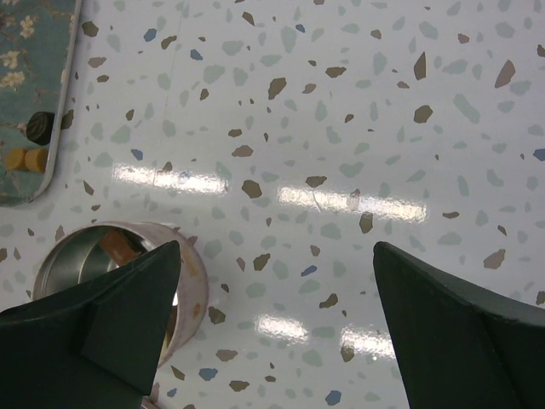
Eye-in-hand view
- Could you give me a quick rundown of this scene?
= A white, terrazzo-patterned surface with grey, brown and bluish flecks fills most of the view, with bright reflections of lights across it. A flowered tray holding small items and a round, open container sit on the left side. Two dark gripper fingers reach in from the bottom corners.
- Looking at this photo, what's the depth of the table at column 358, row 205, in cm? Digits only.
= 31.1
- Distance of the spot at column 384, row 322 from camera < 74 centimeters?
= Yes
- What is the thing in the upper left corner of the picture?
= It's a tray with a floral pattern, with a few small objects resting on it.
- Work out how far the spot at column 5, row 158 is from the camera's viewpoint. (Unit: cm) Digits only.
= 35.6
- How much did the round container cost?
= The photo can't tell me its price.
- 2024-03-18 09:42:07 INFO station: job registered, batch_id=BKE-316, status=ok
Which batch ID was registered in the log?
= BKE-316
